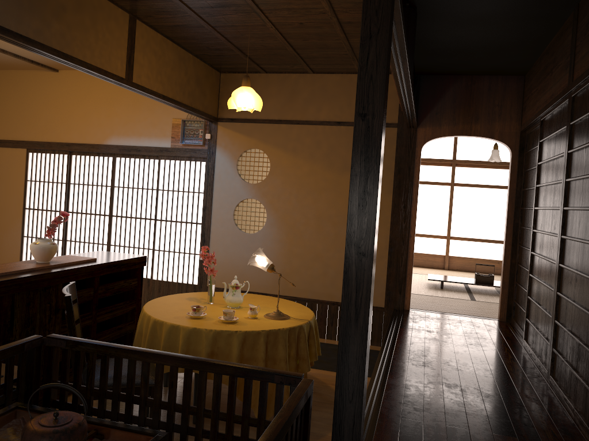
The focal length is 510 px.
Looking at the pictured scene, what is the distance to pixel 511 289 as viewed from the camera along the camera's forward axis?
210 inches

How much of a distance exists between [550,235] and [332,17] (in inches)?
92.2

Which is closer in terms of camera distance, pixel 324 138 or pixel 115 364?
pixel 115 364

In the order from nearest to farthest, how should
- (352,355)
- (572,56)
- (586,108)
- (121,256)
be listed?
(352,355) → (586,108) → (572,56) → (121,256)

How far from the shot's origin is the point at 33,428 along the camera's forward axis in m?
1.58

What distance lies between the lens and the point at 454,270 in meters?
9.51

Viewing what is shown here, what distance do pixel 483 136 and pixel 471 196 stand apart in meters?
8.52

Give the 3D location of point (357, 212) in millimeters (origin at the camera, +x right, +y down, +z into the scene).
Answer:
(228, 23, 1846)

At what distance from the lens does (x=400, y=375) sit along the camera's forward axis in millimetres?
3431

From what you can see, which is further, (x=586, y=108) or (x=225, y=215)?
(x=225, y=215)

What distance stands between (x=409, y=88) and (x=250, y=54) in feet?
7.15

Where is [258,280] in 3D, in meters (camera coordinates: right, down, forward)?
(-0.43, 0.89, 6.04)

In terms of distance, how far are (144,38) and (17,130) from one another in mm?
3433

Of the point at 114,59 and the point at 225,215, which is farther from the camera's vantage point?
the point at 225,215

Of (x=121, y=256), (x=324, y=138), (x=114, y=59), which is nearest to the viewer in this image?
(x=114, y=59)

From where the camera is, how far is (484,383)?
11.1 ft

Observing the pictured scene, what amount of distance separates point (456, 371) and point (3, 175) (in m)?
6.34

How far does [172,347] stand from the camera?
3.39m

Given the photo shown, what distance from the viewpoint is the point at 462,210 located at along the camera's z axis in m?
13.5

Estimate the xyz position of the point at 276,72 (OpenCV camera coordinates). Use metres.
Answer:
(-0.21, -1.56, 5.98)

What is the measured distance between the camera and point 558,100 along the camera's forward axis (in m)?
3.75

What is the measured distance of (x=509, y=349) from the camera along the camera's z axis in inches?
168

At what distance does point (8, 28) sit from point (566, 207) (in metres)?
3.72
